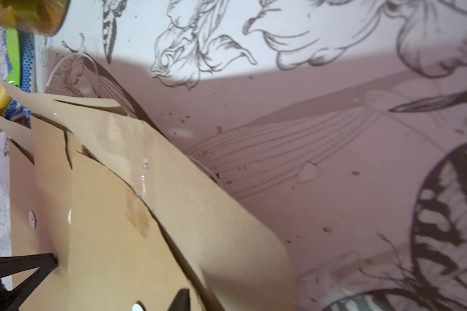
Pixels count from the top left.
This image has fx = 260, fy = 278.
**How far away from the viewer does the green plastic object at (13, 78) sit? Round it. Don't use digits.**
thirty-seven centimetres

